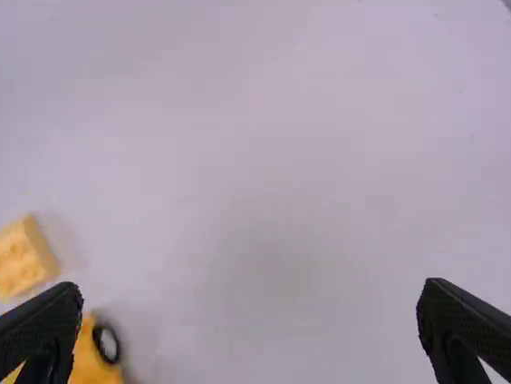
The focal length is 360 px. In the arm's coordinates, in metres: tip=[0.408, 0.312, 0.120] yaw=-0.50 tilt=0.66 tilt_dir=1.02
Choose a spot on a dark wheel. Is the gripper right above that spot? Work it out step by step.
Dark wheel: pixel (105, 338)
Going straight down, the gripper lands at: (245, 268)
Error right in the image ~ -0.093 m
Error up in the image ~ -0.044 m
Image right, in the arm's axes = (cos(yaw), sin(yaw)) = (cos(-0.50), sin(-0.50)) = (0.878, -0.479)
Image up, in the arm's axes = (-sin(yaw), cos(yaw)) = (0.479, 0.878)
Move = error right * image right + error up * image up = -0.093 * (0.878, -0.479) + (-0.044) * (0.479, 0.878) = (-0.103, 0.006) m
New position = tip + move = (0.408, 0.312) + (-0.103, 0.006) = (0.305, 0.318) m
Length of the move = sqrt((-0.103)**2 + 0.006**2) = 0.103 m
Lined up (within 0.02 m)? 0.103 >= 0.02, so no
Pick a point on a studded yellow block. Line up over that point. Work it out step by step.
Studded yellow block: pixel (16, 259)
Going straight down, the gripper lands at: (245, 268)
Error right in the image ~ -0.149 m
Error up in the image ~ 0.008 m
Image right, in the arm's axes = (cos(yaw), sin(yaw)) = (cos(-0.50), sin(-0.50)) = (0.878, -0.479)
Image up, in the arm's axes = (-sin(yaw), cos(yaw)) = (0.479, 0.878)
Move = error right * image right + error up * image up = -0.149 * (0.878, -0.479) + 0.008 * (0.479, 0.878) = (-0.127, 0.078) m
New position = tip + move = (0.408, 0.312) + (-0.127, 0.078) = (0.281, 0.390) m
Length of the move = sqrt((-0.127)**2 + 0.078**2) = 0.149 m
Already lined up (within 0.02 m)? 0.149 >= 0.02, so no
